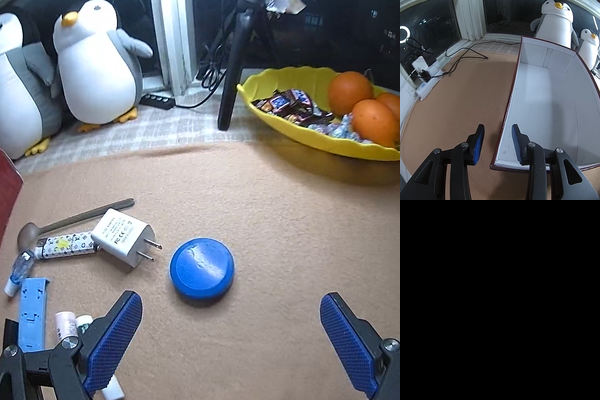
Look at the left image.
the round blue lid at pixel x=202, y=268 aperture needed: 0.050 metres.
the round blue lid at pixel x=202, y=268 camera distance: 0.179 metres.
